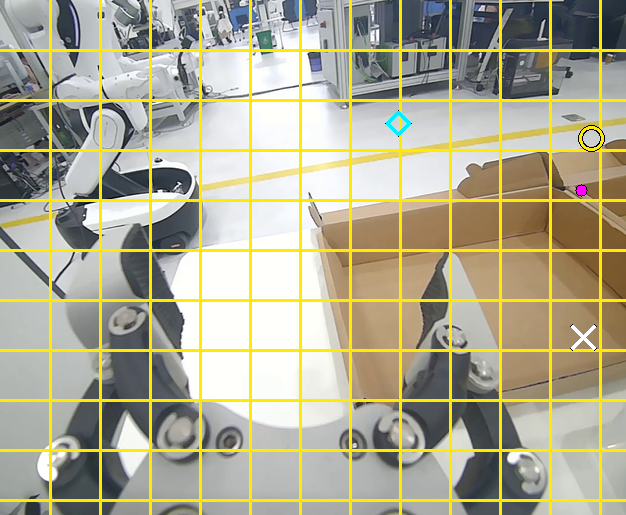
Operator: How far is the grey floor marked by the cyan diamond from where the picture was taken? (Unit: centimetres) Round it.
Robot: Estimated at 235 centimeters.
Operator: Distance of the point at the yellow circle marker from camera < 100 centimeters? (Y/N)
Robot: N
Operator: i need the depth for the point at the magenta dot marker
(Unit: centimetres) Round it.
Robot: I'd estimate 38 centimeters.
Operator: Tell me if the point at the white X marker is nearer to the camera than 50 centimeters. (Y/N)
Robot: Y
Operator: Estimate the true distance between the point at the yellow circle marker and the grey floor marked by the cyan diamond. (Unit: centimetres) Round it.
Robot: 127 centimeters
